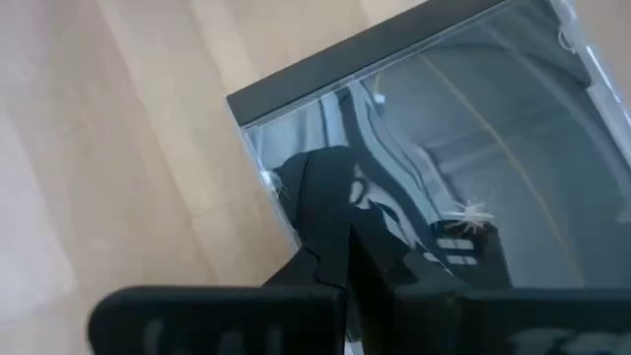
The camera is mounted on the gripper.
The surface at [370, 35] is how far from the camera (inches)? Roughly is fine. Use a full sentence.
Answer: From where the picture was taken, the surface at [370, 35] is about 4 in away.
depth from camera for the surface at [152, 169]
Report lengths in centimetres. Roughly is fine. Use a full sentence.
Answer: In camera coordinates, the surface at [152, 169] has a depth of 11 cm.
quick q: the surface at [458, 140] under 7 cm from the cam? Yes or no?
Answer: no
